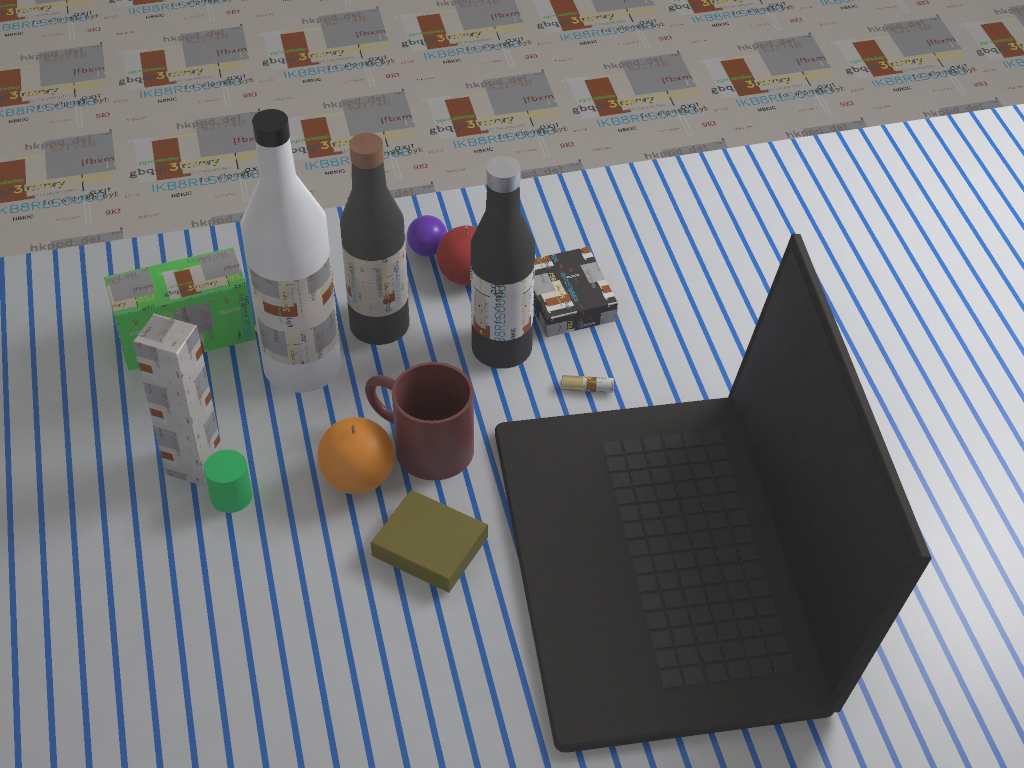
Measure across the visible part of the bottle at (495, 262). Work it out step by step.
Real span ≈ 5.8 cm
Endpoints: (471, 262), (534, 262)
Apparent span = 534 − 471 = 63 px
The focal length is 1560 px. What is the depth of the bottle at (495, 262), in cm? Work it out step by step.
Distance = focal length × real span ÷ apparent span = 1560 × 5.8 ÷ 63 = 143.6 cm
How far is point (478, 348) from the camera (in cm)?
151.9
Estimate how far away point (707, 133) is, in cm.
282.4
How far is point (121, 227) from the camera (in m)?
2.642
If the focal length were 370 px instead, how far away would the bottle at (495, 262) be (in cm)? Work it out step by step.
Distance = focal length × real span ÷ apparent span = 370 × 5.8 ÷ 63 = 34.1 cm
